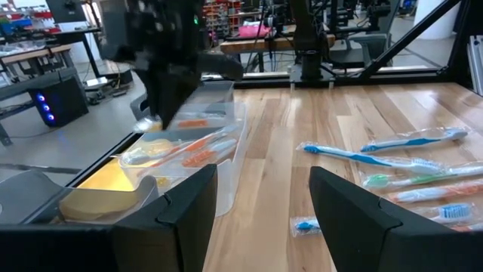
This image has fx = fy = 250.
Is the blue toothbrush near (421, 166) leftwards compared to the claw? (Y/N) -> N
Forward gap along the approach axis between gripper tips and the blue toothbrush near (421, 166) in mm? -> Approx. 199 millimeters
